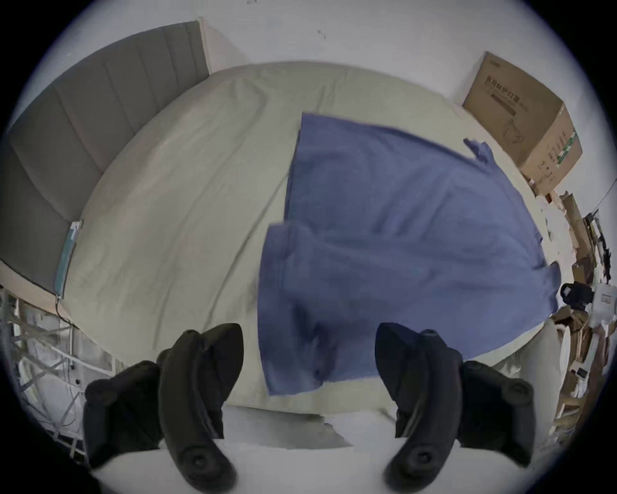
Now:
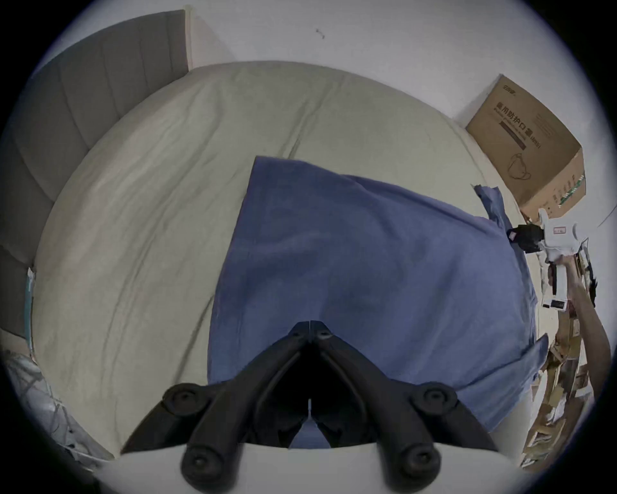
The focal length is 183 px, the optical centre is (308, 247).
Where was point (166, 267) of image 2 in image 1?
[252, 163]
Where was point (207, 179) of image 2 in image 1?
[271, 125]
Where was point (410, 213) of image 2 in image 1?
[409, 144]
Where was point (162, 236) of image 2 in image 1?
[245, 151]
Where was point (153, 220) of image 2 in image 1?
[234, 145]
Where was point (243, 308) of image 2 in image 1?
[311, 176]
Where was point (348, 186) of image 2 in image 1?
[364, 128]
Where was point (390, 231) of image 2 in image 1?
[396, 150]
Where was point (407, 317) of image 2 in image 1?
[418, 192]
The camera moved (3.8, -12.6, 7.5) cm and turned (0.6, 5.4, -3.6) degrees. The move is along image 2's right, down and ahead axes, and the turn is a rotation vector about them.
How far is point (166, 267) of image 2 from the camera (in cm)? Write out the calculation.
Match in image 1: (252, 163)
Lens distortion: too large to triangulate
Depth ≈ 12.7 cm
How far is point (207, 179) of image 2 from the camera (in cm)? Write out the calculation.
Match in image 1: (271, 125)
Lens distortion: too large to triangulate
Depth ≈ 16.9 cm
